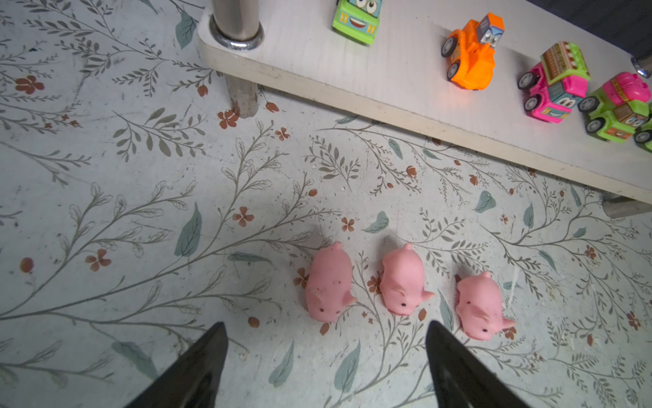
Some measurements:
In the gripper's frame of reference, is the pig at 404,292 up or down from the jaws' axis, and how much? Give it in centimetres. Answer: You'd move 3.5 centimetres down.
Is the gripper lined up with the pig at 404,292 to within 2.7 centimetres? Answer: no
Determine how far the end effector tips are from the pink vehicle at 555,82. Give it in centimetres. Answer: It's 24.4 centimetres.
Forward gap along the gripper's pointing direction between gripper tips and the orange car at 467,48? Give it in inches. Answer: 5.3 inches ahead.
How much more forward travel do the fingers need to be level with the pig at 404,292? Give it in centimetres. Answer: 5.5 centimetres in the pointing direction.
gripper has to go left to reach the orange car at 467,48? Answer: no
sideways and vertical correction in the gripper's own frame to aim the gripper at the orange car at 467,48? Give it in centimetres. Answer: You'd move 10.6 centimetres right and 10.8 centimetres up.
